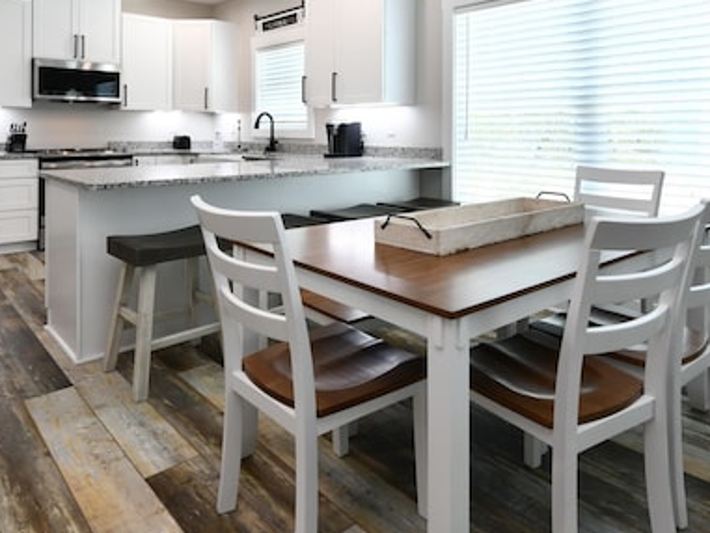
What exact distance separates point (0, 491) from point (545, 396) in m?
1.60

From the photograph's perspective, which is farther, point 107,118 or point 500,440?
point 107,118

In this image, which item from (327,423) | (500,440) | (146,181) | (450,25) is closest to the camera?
(327,423)

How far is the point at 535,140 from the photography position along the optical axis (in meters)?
3.84

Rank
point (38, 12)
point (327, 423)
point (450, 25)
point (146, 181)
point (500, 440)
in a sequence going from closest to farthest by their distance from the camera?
point (327, 423), point (500, 440), point (146, 181), point (450, 25), point (38, 12)

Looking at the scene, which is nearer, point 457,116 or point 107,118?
point 457,116

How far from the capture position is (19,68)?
5329 millimetres

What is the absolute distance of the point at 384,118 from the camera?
15.8ft

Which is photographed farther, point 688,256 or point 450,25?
point 450,25

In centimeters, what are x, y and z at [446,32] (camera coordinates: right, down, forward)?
(62, -159, 421)

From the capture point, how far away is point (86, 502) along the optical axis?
1.74m

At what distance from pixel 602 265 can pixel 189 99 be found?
557 centimetres

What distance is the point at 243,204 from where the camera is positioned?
331 centimetres

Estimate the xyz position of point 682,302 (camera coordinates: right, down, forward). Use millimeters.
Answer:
(820, 92, 1527)

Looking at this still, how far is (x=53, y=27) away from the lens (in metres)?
5.45

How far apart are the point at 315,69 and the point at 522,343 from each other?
369 cm

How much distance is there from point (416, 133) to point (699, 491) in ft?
10.6

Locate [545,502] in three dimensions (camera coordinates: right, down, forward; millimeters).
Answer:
(561, 697, 1774)

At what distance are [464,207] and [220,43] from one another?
16.4 ft

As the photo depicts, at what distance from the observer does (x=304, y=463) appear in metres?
1.34

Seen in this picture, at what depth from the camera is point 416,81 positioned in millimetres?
4490

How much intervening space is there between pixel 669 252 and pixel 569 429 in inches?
38.2

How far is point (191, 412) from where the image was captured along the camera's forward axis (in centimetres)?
235
